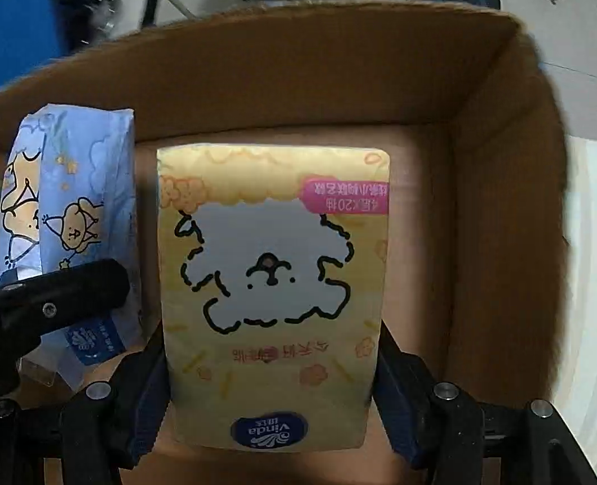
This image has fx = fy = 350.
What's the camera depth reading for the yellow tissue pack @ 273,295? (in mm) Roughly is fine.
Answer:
Approx. 89 millimeters
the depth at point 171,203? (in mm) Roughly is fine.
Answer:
Approx. 86 millimeters
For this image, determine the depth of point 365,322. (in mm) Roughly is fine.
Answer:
Approx. 92 millimeters
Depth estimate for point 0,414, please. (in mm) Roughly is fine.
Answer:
Approx. 61 millimeters
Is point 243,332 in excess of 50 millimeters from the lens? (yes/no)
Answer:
Yes
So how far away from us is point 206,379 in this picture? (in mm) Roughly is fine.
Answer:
Approx. 94 millimeters
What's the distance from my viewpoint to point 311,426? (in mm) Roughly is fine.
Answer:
Approx. 98 millimeters
